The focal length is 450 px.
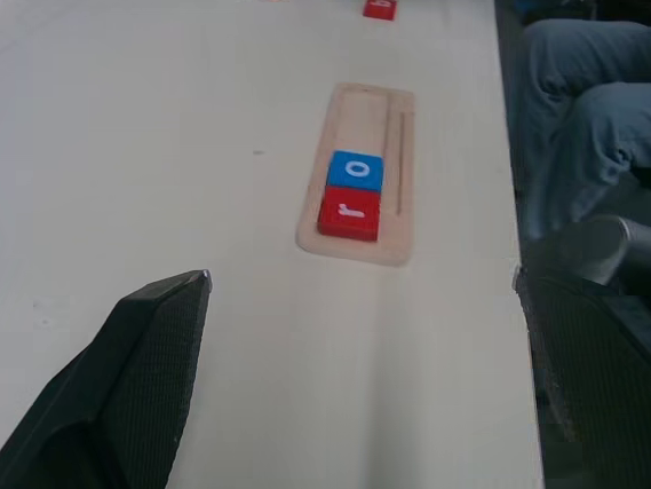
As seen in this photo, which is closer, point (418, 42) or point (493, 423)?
point (493, 423)

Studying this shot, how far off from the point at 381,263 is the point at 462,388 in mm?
65

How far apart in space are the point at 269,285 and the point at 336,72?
194mm

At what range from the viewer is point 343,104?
298 mm

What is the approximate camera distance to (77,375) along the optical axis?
0.06m

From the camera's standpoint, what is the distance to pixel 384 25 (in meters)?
0.39

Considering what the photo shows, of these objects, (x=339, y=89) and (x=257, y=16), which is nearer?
(x=339, y=89)

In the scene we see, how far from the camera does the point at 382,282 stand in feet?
0.67

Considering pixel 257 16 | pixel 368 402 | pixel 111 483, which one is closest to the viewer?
pixel 111 483

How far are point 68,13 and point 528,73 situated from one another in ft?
2.96

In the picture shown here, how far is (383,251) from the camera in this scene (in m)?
0.21

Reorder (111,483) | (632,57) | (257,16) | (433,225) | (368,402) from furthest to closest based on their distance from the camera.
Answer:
(632,57) > (257,16) > (433,225) > (368,402) > (111,483)

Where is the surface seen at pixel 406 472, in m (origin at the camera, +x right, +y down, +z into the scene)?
(0.028, 0.078, 0.153)

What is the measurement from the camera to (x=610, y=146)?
857 millimetres

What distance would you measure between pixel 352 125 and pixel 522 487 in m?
0.21

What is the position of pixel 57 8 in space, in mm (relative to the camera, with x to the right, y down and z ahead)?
(-215, -190, 357)

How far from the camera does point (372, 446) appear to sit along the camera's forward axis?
157 millimetres

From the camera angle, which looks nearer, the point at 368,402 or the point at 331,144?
the point at 368,402

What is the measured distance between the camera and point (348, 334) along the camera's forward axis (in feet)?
0.61

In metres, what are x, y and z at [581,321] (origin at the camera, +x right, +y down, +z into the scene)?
(0.045, 0.013, 0.078)

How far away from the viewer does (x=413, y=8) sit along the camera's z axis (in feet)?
1.39

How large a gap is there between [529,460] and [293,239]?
0.13m

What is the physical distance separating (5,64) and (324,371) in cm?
29.8
